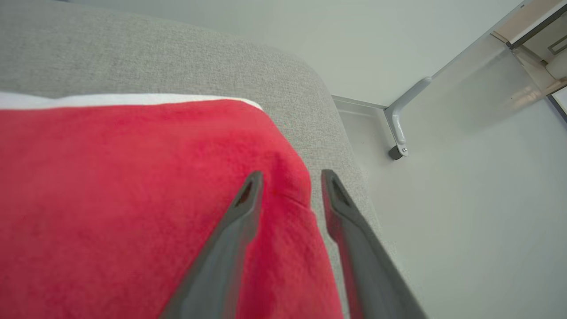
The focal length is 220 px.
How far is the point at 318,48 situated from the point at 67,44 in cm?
57.5

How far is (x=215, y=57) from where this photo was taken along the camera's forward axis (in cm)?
21.0

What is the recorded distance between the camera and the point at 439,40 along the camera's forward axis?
2.186ft

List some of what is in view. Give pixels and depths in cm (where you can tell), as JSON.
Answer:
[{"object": "garment", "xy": [110, 185]}, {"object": "metal bracket", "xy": [397, 130]}, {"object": "grey cushion", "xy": [336, 133], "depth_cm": 24.6}]

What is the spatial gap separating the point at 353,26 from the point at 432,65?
1.159ft

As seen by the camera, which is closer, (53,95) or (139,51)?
(53,95)

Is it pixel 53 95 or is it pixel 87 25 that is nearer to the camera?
pixel 53 95

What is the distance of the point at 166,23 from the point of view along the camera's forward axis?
20.6cm

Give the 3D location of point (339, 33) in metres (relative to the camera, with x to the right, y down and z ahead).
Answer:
(0.153, -0.334, 0.578)

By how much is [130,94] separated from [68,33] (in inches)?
2.89

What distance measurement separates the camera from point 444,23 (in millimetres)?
609

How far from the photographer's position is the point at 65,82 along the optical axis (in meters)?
0.137

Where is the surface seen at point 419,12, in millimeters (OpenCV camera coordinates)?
(365, -386, 562)

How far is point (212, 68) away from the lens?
200 mm

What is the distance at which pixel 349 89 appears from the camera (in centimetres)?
76.7

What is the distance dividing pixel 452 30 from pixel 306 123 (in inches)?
28.64

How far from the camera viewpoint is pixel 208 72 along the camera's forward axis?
195mm

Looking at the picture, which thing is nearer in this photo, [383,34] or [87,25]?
[87,25]
